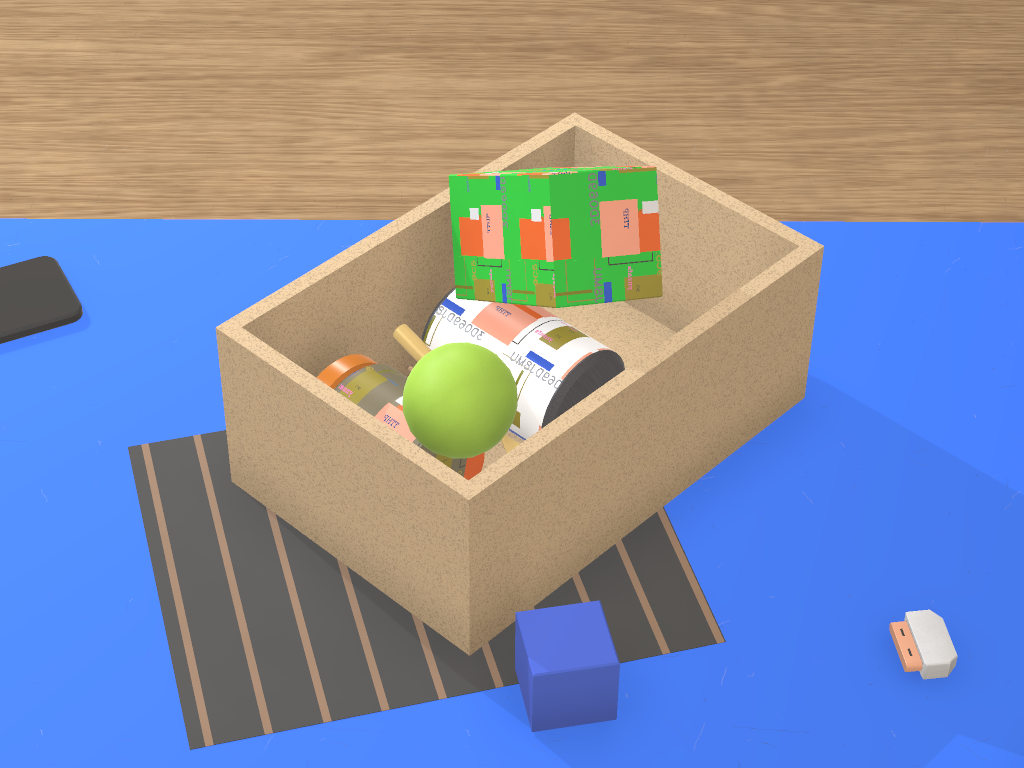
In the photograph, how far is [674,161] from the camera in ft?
8.573

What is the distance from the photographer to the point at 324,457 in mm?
1218

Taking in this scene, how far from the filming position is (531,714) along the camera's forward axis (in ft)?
3.813

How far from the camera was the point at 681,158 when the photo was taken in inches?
103.07

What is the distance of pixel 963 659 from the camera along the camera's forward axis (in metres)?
1.213

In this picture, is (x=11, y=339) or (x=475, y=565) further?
(x=11, y=339)

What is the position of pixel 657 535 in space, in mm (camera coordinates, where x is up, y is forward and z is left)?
(-89, 1283, -85)

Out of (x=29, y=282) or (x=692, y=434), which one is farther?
(x=29, y=282)

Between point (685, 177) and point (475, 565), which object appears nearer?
point (475, 565)

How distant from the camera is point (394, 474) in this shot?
117.3 cm

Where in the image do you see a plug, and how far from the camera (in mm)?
[924,644], 1204 mm

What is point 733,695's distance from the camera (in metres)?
1.192

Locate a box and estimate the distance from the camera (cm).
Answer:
[556,235], 121.9 cm

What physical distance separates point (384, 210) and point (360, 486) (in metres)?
1.355

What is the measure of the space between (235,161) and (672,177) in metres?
1.336

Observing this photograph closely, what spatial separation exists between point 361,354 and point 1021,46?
5.597ft

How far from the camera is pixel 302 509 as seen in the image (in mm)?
1267

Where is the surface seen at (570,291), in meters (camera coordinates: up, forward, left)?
(0.052, 1.226, -0.033)

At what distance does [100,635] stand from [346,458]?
171 millimetres
